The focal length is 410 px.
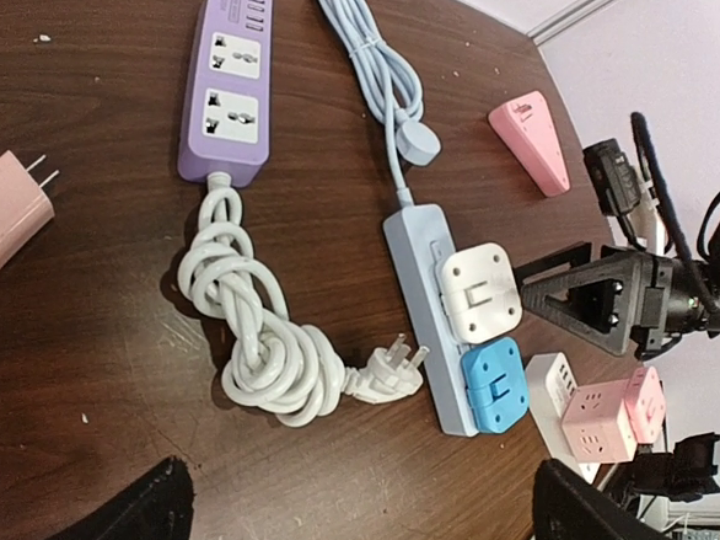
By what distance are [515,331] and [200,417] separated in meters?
0.294

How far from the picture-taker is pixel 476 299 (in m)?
0.278

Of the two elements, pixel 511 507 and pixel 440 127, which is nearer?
pixel 511 507

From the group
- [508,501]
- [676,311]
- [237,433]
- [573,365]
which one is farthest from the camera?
[573,365]

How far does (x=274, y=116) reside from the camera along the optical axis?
0.914 feet

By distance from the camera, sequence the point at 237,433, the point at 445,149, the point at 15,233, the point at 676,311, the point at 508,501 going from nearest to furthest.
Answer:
the point at 15,233 < the point at 237,433 < the point at 676,311 < the point at 508,501 < the point at 445,149

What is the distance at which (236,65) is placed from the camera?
0.767ft

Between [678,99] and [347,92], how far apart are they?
59.7 centimetres

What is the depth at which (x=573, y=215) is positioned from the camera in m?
0.523

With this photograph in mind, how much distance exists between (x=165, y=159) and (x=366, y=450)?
224mm

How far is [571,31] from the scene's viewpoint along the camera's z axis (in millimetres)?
639

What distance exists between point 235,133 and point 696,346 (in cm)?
75.8

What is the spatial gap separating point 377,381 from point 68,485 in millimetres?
181

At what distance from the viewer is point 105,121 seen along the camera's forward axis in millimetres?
207

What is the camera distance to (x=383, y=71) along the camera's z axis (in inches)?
12.52

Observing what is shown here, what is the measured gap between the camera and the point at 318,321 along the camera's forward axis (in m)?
0.261

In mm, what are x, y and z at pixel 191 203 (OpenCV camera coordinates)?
(-100, -39, 230)

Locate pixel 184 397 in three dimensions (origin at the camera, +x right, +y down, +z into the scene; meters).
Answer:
(-0.094, 0.068, 0.201)

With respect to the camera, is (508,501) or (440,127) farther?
(440,127)

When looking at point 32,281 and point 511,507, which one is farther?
point 511,507

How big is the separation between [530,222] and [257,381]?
368 millimetres

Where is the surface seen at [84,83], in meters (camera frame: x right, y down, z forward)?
(-0.173, -0.117, 0.202)

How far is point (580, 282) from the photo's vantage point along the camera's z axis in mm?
239
